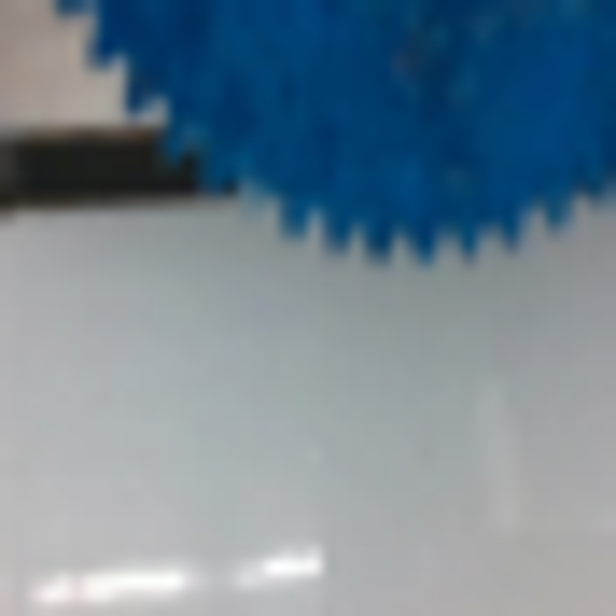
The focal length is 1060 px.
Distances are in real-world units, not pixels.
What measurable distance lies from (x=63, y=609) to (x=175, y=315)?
0.12 metres

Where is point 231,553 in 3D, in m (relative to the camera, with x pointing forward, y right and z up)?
(0.360, -0.026, -0.084)

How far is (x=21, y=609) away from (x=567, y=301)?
0.723 feet

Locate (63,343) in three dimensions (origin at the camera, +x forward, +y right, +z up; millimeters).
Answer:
(348, -82, -12)

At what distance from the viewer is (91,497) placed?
1.176 feet

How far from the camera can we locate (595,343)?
0.35 meters

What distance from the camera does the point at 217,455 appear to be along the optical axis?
352 mm

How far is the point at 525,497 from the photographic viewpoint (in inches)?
13.94

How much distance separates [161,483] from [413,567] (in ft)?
0.30

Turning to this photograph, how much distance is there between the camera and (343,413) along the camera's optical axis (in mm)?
348

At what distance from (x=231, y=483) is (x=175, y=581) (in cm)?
4.3

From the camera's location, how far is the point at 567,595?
1.197 ft

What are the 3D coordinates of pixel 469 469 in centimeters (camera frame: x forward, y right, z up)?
(35.2, 5.4, -5.4)

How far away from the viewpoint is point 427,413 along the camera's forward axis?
34.8 centimetres

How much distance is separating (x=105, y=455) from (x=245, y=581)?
65 millimetres

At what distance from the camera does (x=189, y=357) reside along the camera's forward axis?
1.142 ft

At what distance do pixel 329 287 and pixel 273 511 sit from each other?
0.258 ft

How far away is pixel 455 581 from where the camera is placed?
0.36 m
